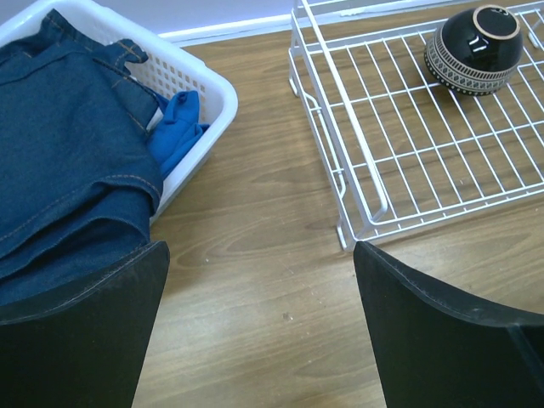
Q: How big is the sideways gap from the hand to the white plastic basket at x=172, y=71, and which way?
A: 10.3 cm to the left
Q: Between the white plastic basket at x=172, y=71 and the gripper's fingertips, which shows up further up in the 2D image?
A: The white plastic basket at x=172, y=71
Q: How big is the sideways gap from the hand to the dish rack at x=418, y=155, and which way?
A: 19.4 cm to the right
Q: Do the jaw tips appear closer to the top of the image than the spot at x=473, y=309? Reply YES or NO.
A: YES
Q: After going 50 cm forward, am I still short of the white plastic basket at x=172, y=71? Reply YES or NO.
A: NO
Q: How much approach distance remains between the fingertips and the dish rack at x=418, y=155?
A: About 24.8 cm
